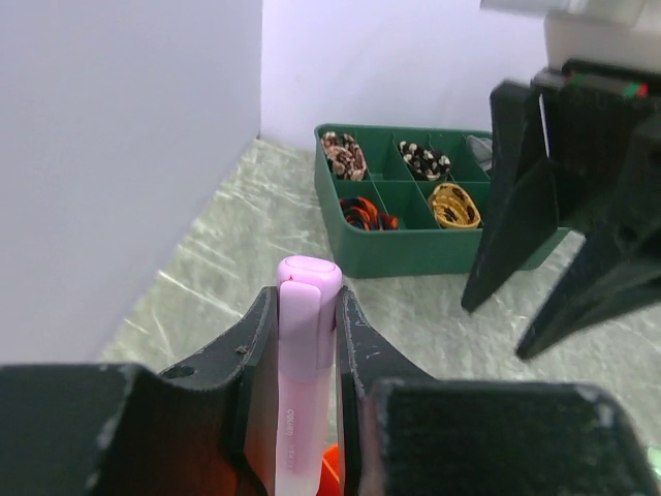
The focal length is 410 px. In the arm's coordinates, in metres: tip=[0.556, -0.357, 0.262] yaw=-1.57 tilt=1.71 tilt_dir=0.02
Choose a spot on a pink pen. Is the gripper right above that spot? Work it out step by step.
Pink pen: pixel (308, 284)
Where the gripper would land: (313, 298)
Offset right in the picture ~ -0.003 m
Offset up in the picture ~ -0.013 m (measured parallel to the ground, though from here the point appears above the landing spot)
Picture right, in the arm's axes = (cos(yaw), sin(yaw)) = (cos(-1.57), sin(-1.57)) = (0.001, -1.000)
Picture up, in the arm's axes = (-sin(yaw), cos(yaw)) = (1.000, 0.001)
Move = offset right * picture right + offset up * picture up = -0.003 * (0.001, -1.000) + (-0.013) * (1.000, 0.001) = (-0.013, 0.003) m
Target = tip + move = (0.556, -0.357) + (-0.013, 0.003) = (0.543, -0.354) m
Distance to move = sqrt((-0.013)**2 + 0.003**2) = 0.013 m
Lined up (within 0.02 m)? 0.013 < 0.02, so yes
